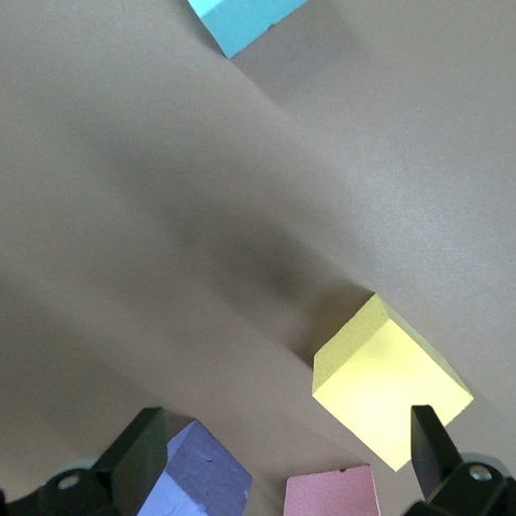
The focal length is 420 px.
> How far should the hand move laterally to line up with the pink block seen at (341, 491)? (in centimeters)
2.8 cm to the right.
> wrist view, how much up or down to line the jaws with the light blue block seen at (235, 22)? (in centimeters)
17.7 cm up.
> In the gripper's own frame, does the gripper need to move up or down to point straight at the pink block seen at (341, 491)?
Down.
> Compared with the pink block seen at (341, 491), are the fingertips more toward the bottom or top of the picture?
Top.
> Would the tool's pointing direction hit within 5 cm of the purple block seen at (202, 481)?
No.
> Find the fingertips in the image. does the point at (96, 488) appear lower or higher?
Lower.
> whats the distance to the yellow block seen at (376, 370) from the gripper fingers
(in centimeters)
Roughly 6.5 cm.
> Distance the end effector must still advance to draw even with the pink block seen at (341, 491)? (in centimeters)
Roughly 8.7 cm.
